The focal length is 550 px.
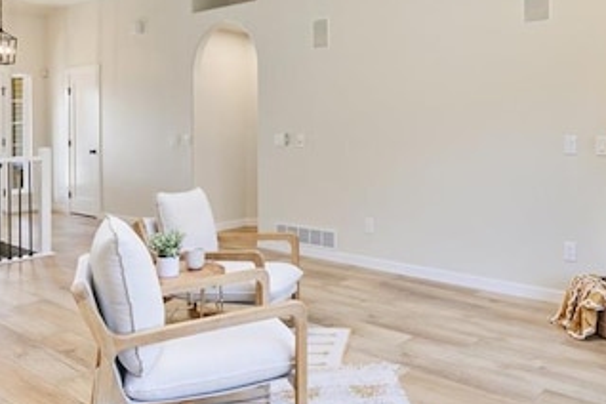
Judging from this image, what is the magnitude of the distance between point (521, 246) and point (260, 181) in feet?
9.30

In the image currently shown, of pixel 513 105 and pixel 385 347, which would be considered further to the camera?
pixel 513 105

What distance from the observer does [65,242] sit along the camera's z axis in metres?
6.38

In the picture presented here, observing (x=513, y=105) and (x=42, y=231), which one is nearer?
(x=513, y=105)

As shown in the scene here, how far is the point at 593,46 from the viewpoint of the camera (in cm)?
354

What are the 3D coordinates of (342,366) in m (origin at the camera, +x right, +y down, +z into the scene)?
(0.22, 0.86, 3.02)

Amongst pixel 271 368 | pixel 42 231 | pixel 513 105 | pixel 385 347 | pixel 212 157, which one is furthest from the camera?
pixel 212 157

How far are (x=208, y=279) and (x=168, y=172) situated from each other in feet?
14.9

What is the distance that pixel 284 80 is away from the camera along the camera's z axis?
547 centimetres

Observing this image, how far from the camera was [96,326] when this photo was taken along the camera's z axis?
1.94 m

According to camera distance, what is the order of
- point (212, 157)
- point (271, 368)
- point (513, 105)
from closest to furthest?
point (271, 368)
point (513, 105)
point (212, 157)

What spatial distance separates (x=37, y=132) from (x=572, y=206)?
27.1 ft

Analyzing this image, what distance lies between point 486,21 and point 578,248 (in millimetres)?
1808

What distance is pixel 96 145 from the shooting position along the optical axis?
8.15m

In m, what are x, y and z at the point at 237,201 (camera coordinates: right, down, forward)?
(-0.83, -0.05, 7.28)

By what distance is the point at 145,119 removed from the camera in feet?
23.9

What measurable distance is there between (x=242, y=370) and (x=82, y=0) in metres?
7.45

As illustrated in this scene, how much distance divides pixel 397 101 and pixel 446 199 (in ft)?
3.08

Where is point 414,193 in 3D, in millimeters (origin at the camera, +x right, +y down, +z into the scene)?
(958, -87, 4593)

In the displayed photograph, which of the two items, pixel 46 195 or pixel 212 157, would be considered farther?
pixel 212 157

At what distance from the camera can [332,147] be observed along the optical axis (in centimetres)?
517

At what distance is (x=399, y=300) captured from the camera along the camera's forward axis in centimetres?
408

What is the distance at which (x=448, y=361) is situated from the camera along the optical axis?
9.99 ft
